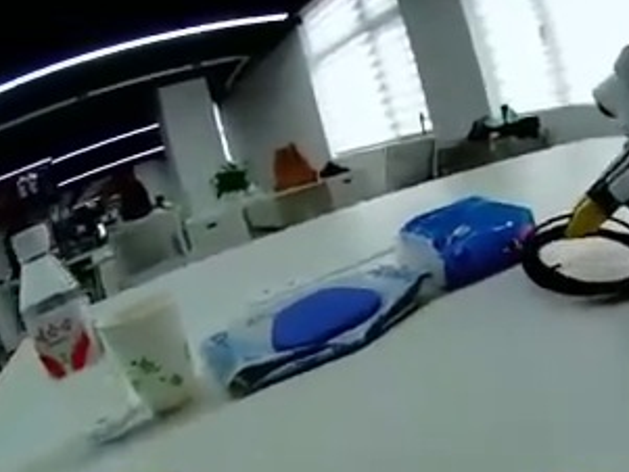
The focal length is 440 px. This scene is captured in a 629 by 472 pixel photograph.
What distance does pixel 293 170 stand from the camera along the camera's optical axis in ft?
12.00

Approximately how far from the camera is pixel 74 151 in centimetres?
513.3

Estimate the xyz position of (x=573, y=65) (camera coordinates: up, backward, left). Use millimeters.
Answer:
(1110, -2264, -1547)

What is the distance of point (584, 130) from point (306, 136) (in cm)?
348.2

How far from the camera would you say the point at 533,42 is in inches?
97.39

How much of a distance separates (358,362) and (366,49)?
4129 mm

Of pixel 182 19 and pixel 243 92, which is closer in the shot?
pixel 182 19

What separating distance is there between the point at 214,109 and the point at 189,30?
186.7 centimetres

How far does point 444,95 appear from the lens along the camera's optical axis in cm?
325.6

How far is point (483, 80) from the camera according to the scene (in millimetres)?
2867

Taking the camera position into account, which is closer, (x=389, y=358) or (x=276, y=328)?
(x=389, y=358)

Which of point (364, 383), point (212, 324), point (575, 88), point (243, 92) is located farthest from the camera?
point (243, 92)

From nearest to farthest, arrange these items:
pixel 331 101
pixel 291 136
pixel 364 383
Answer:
1. pixel 364 383
2. pixel 331 101
3. pixel 291 136

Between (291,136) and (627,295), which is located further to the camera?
(291,136)

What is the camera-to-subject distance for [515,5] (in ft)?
8.19

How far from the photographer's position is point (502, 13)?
2606 millimetres

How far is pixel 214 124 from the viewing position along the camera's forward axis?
593.3cm

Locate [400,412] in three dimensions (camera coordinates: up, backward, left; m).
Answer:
(-0.108, -0.253, -0.051)

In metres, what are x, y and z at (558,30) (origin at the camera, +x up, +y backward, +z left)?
(1.353, -2.270, -1.470)

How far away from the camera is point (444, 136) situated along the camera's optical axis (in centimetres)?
337.2

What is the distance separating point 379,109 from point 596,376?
13.392 feet

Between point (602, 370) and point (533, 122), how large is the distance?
2.50 m

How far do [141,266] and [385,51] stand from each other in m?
2.75
